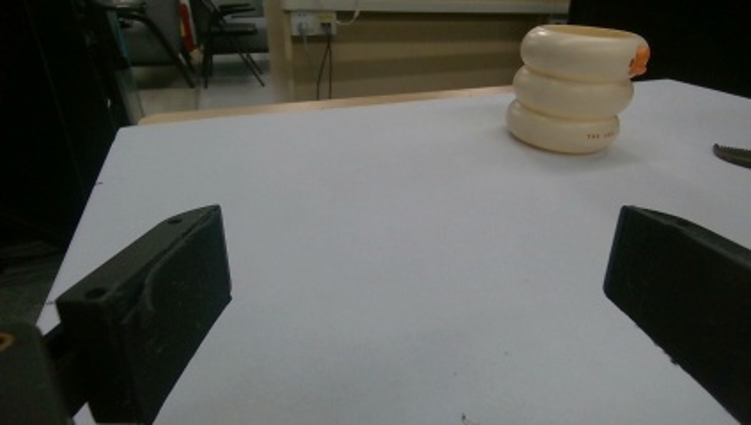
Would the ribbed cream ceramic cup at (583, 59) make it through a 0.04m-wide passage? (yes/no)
No.
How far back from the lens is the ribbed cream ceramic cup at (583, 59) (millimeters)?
I'd estimate 308mm.
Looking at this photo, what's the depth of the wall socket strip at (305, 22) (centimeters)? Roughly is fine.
Its depth is about 145cm.
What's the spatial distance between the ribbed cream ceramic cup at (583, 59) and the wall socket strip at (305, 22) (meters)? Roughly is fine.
That's roughly 1.36m.
